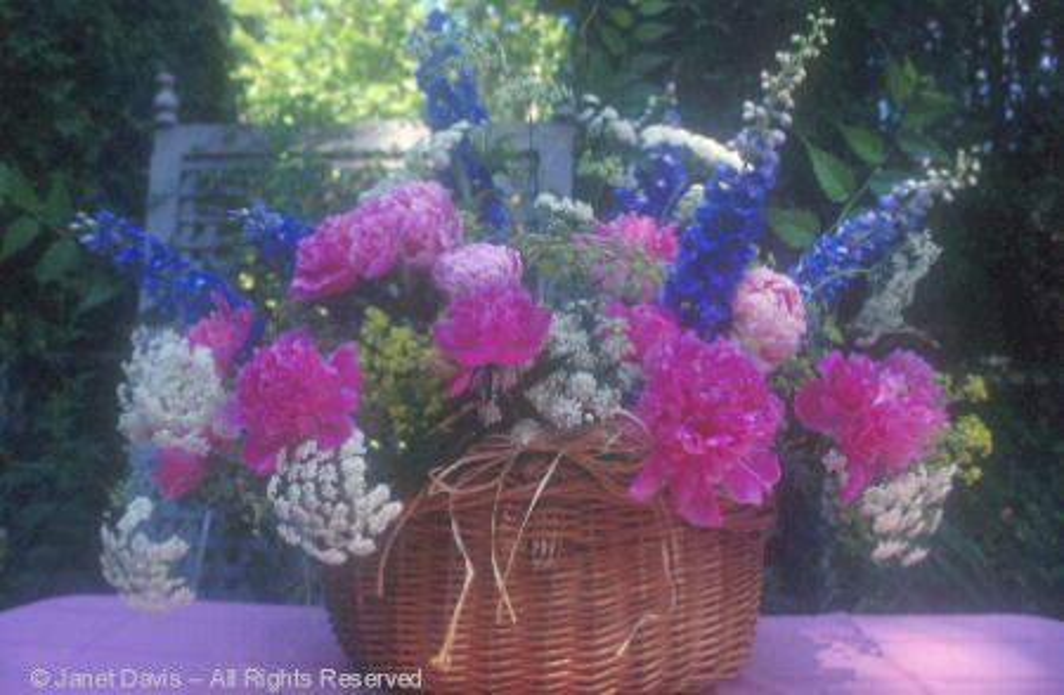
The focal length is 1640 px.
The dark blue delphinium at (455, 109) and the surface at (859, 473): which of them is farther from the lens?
dark blue delphinium at (455, 109)
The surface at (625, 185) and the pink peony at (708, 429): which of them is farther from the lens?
surface at (625, 185)
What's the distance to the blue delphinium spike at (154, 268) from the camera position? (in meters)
1.43
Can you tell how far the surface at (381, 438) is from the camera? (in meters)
1.29
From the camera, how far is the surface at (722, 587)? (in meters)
1.38
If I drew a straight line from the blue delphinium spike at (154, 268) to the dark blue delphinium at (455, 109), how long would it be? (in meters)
0.33
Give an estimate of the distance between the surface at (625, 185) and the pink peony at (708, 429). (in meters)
0.37
